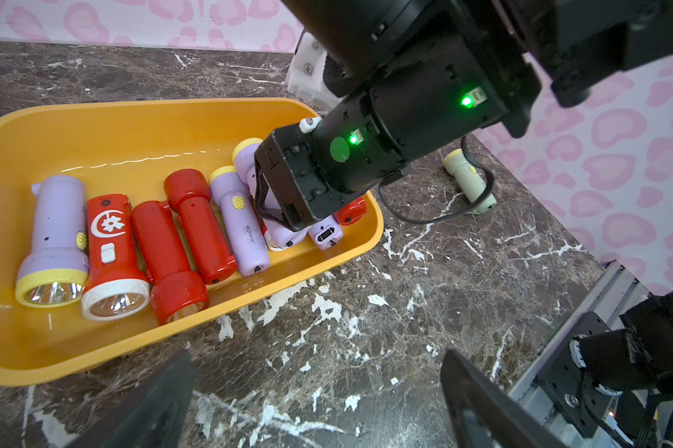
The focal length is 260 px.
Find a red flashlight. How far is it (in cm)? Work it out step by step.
Location: (186, 186)
Edge pixels: (178, 170), (225, 278)
Size in the image = √((225 − 178)² + (278 − 170)²) = 118 px
Actual size ≈ 12.4 cm
Distance from the camera = focal length × actual size / size in the image = 260 × 12.4 / 118 = 27.3 cm
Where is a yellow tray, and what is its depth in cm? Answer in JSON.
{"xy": [119, 145], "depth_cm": 30.8}
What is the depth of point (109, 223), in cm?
24.9
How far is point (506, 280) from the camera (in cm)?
40.9
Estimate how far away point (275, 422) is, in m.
0.231
